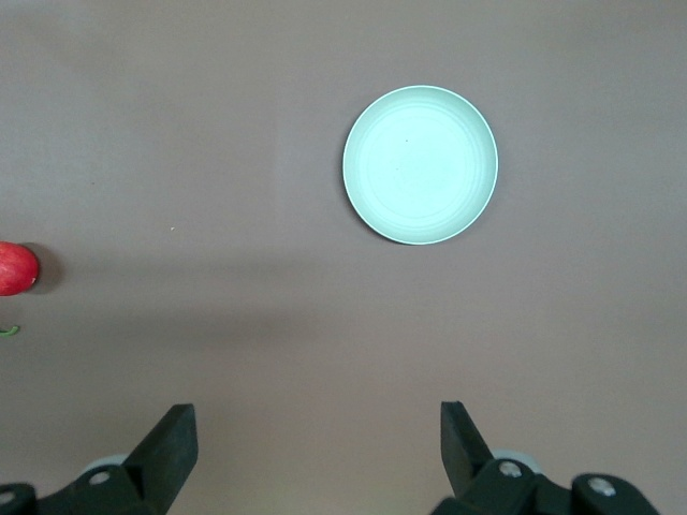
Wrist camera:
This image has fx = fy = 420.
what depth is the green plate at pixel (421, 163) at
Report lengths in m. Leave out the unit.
0.618
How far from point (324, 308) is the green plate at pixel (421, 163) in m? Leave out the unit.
0.263
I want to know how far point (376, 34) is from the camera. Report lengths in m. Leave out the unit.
0.593
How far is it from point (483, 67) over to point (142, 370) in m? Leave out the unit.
0.693
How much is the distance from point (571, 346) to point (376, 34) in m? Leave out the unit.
0.567
